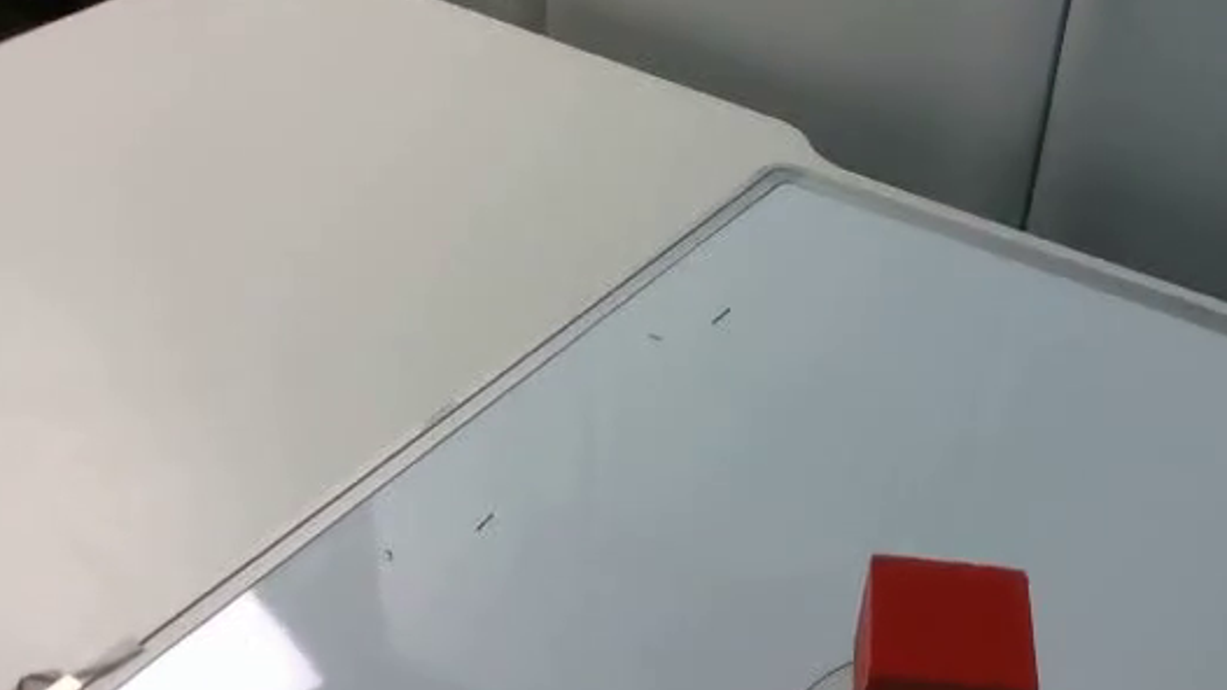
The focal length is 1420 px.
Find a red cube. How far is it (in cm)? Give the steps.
Location: (945, 660)
Edges: (856, 661), (1035, 680)
Apparent size = √((1035 − 856)² + (680 − 661)²) = 180 px
Real size ≈ 5.2 cm
Depth = focal length × real size / apparent size = 1420 × 5.2 / 180 = 41.0 cm
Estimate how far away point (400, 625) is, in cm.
56.0
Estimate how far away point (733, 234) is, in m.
0.783
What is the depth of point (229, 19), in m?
0.987
